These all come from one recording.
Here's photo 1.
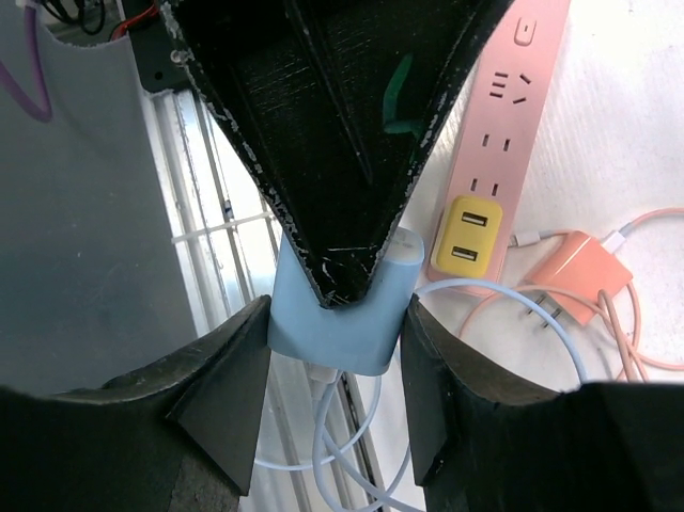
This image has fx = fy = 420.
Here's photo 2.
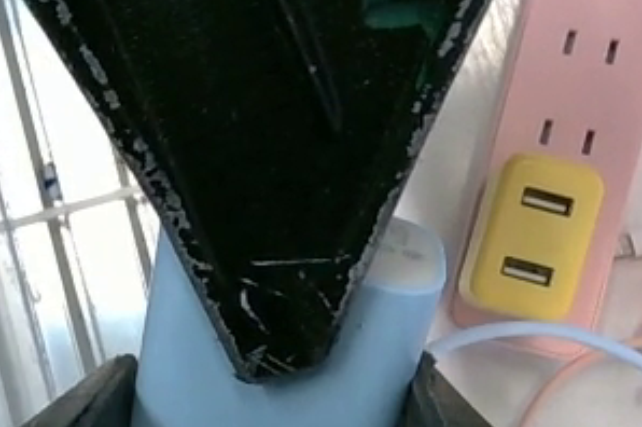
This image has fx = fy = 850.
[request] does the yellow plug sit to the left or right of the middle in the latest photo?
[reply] right
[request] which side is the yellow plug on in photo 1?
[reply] right
